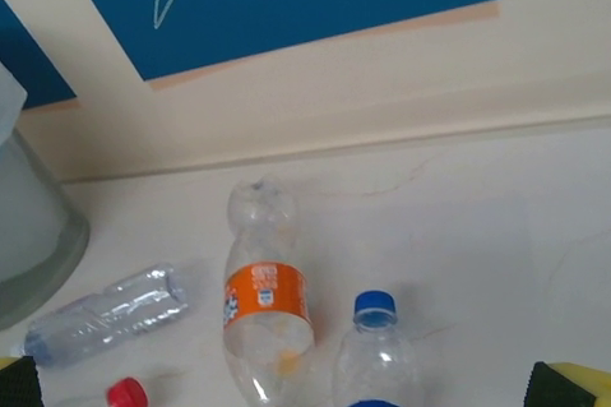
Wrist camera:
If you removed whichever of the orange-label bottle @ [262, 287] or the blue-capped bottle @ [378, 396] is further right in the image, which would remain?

The orange-label bottle

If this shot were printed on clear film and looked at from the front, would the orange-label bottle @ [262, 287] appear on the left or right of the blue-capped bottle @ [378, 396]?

Left

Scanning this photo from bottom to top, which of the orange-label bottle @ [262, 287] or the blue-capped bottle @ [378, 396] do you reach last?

The orange-label bottle

